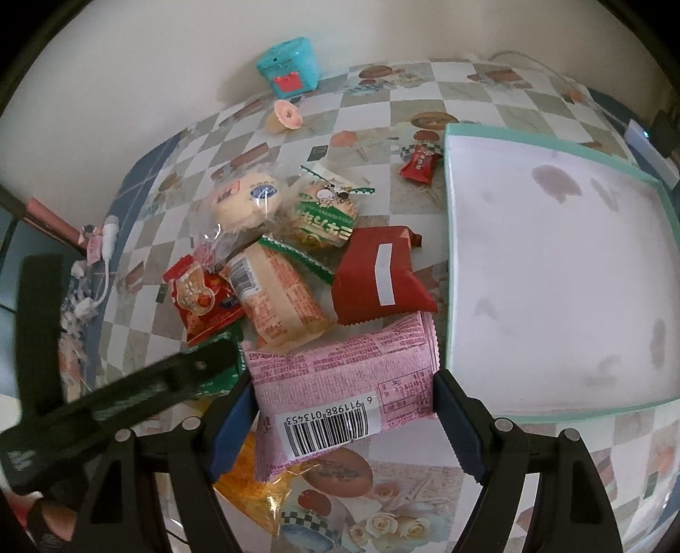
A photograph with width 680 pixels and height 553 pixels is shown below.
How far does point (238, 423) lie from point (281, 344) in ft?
0.286

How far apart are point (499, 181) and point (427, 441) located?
21.1 cm

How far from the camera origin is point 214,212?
0.563 feet

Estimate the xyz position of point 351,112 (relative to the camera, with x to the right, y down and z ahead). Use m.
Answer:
(0.009, -0.228, 0.261)

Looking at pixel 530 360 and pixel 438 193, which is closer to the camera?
pixel 530 360

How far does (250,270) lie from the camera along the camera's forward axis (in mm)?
180

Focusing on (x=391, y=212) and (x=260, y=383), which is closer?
(x=260, y=383)

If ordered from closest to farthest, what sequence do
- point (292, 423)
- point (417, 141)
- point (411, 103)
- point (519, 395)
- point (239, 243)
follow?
point (292, 423) < point (519, 395) < point (239, 243) < point (417, 141) < point (411, 103)

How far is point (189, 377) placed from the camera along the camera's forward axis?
9.9 centimetres

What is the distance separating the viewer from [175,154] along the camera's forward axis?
0.385 m

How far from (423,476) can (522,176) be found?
0.826ft

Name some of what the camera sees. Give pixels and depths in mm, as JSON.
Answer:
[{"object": "pink snack pack", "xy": [340, 383], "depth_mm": 100}]

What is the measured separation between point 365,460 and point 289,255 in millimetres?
153

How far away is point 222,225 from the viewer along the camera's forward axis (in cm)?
17.2

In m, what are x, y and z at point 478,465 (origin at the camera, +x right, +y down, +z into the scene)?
(0.039, 0.048, 0.057)

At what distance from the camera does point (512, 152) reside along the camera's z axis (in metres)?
0.179

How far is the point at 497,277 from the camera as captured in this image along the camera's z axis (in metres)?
0.160

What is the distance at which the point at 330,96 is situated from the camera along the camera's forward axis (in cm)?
28.9
